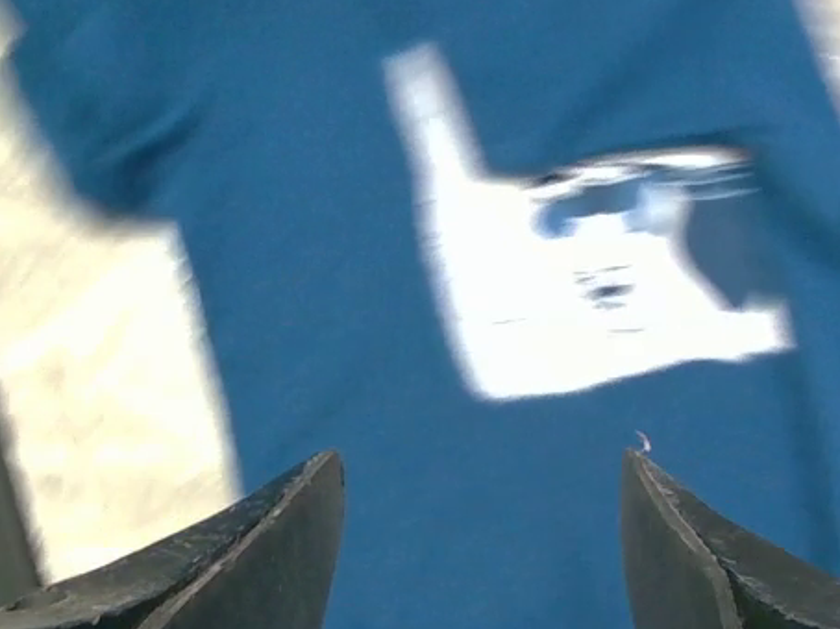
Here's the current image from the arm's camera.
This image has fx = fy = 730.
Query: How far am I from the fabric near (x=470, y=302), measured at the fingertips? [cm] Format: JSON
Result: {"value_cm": 20.7}
